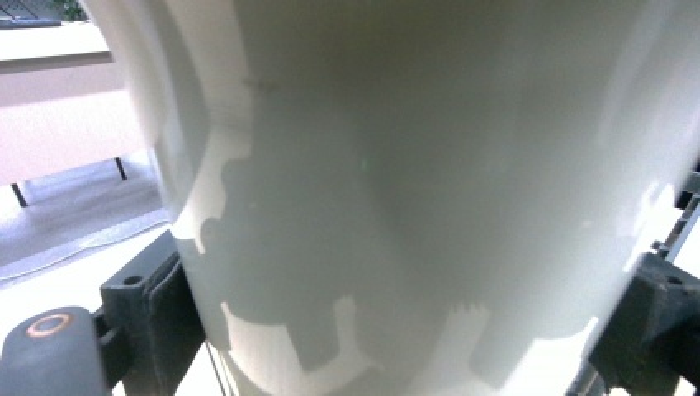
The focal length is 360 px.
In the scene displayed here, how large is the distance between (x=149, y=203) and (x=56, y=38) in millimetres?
730

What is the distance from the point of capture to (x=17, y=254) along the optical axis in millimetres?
1325

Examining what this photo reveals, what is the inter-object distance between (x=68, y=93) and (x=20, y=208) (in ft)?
2.798

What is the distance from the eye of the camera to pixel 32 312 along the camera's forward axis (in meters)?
0.238

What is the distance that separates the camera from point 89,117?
1181 mm

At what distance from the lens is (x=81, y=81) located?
1127 mm

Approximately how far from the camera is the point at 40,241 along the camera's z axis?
1.394m

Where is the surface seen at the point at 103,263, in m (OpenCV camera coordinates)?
(-0.197, 0.052, 0.283)

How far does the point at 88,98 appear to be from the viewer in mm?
1154

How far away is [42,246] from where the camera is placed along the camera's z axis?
1367 millimetres

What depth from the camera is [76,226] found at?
147.7 cm

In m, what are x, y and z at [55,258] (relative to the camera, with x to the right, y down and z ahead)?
(-1.080, 0.219, 1.301)

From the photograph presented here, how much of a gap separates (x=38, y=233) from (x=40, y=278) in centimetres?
155.4

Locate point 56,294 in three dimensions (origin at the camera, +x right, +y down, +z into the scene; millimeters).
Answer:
(-209, 68, 253)

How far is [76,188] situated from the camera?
1748 millimetres
